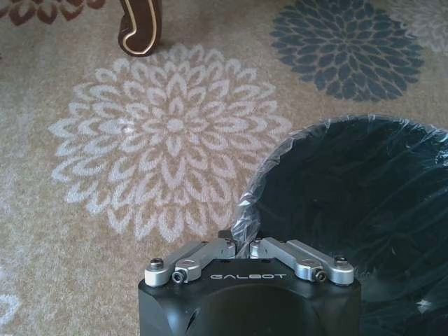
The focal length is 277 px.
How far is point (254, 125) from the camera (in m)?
0.548
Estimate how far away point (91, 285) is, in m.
0.403
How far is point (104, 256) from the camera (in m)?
0.422
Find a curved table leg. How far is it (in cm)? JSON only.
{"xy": [141, 27], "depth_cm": 54.7}
